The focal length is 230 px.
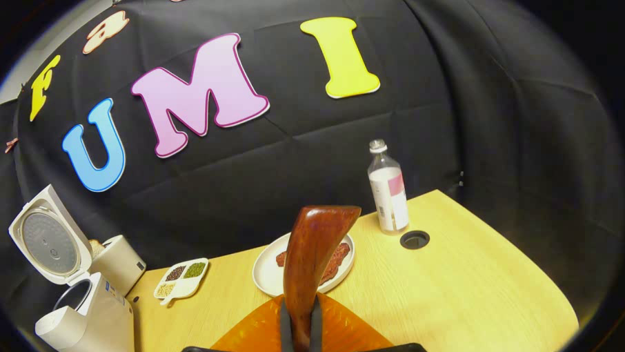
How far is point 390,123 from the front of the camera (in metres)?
0.57

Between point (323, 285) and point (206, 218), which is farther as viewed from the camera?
point (206, 218)

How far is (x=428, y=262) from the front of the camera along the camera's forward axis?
303mm

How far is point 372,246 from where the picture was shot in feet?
1.30

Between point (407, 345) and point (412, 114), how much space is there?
63.3cm

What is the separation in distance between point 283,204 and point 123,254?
0.57 meters

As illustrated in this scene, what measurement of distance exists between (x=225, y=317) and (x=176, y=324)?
125 mm

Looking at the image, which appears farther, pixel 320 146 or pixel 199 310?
pixel 320 146

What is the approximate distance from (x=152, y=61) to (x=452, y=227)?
90.6 cm

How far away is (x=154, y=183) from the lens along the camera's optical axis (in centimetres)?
53.8

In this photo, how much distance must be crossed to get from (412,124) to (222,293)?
68.0 centimetres

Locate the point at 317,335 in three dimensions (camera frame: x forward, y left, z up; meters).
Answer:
(0.076, -0.004, -0.082)

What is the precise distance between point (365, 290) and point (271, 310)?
0.24 meters

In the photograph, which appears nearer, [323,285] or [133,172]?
[323,285]

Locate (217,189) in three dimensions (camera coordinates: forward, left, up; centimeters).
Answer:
(56.7, 25.9, -3.8)

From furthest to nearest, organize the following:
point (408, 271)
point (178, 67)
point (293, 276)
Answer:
point (178, 67)
point (408, 271)
point (293, 276)

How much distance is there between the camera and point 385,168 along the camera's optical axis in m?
0.36

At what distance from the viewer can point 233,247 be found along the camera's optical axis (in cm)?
61.7

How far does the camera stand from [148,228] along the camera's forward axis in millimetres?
571

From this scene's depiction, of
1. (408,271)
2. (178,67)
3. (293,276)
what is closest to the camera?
(293,276)

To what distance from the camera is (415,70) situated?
0.54 metres

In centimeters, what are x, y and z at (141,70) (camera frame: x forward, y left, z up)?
(44.1, 50.2, 38.8)

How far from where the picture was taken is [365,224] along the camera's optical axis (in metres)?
0.48
